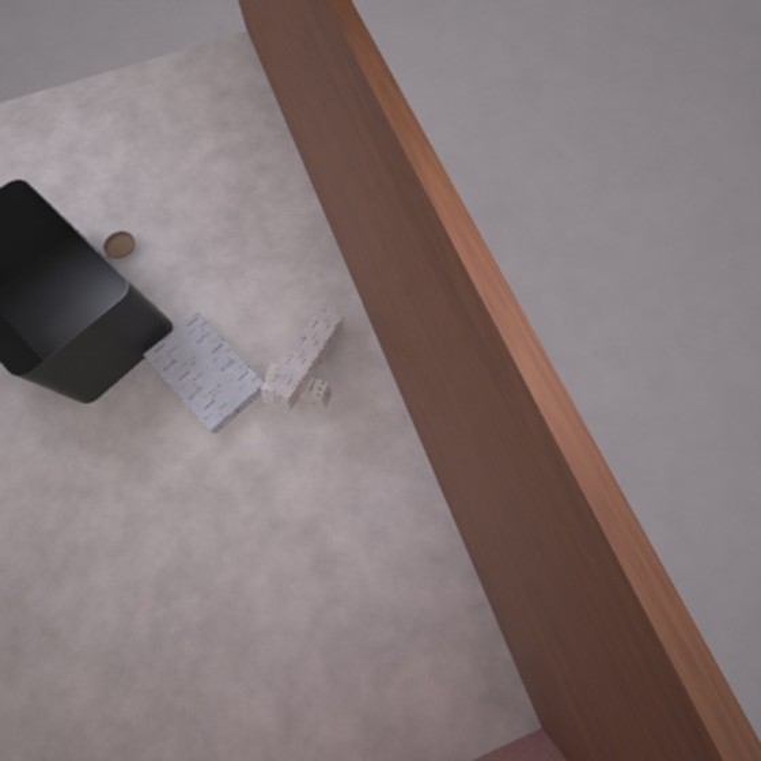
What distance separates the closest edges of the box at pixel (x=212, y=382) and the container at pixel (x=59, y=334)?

1.2 centimeters.

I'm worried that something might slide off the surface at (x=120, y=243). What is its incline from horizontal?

2°.

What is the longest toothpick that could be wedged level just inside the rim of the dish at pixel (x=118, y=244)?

6.3 centimeters.

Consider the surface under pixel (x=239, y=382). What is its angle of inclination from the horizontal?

0°.

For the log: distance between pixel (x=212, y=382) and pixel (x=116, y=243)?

41.5 centimeters.

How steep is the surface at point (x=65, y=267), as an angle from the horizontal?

0°.

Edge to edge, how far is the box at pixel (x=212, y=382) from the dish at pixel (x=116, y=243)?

22.7 centimeters.

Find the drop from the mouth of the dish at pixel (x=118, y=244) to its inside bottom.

0.8 centimeters.

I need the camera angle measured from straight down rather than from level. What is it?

19°.

